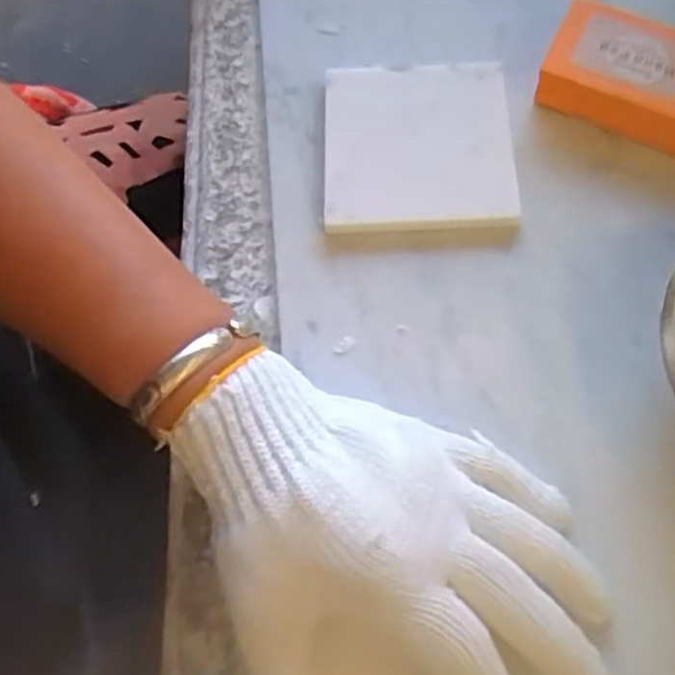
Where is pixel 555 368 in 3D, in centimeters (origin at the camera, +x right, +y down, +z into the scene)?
(10.4, 1.3, 34.6)

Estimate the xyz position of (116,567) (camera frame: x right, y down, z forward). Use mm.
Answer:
(-132, 135, 493)

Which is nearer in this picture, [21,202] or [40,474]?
[21,202]

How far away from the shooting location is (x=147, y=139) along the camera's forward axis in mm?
548

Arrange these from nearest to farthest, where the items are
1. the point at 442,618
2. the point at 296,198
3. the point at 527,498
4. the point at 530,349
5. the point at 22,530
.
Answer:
the point at 442,618 → the point at 527,498 → the point at 530,349 → the point at 296,198 → the point at 22,530

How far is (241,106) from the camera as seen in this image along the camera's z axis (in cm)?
42.6

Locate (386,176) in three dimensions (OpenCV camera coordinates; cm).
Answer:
(2.7, -8.8, 38.4)

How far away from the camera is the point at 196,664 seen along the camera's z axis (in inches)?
13.27

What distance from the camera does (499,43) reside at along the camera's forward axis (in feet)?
1.37

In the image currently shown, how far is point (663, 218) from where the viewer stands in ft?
1.20

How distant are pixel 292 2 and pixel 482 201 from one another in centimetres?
18.7

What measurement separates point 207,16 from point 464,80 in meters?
0.18

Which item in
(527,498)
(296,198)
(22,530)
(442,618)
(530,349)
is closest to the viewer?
(442,618)

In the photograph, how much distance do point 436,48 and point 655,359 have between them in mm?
214

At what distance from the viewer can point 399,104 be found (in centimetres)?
39.3

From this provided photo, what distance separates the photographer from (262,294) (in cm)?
38.3

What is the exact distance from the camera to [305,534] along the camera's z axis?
28.0 centimetres

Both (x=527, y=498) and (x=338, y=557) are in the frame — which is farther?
(x=527, y=498)

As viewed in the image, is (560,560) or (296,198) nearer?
(560,560)

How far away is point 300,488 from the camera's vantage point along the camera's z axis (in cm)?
28.5

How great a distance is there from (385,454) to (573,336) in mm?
116

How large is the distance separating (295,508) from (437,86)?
0.24m

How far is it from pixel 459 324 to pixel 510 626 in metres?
0.13
